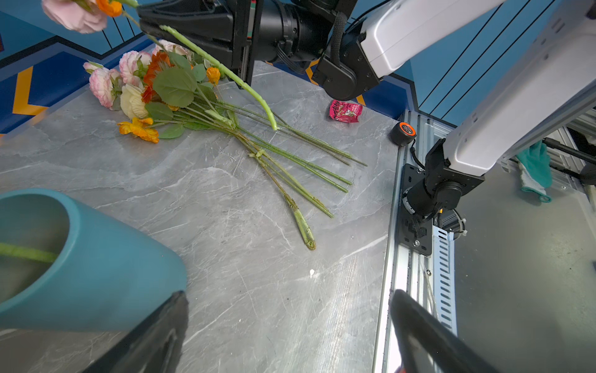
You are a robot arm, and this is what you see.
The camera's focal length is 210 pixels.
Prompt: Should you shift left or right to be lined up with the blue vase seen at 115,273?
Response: The answer is left.

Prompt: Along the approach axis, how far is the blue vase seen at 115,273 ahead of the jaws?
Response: Approx. 54 mm.

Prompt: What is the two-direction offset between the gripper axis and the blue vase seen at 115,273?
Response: It's 132 mm to the left and 42 mm down.

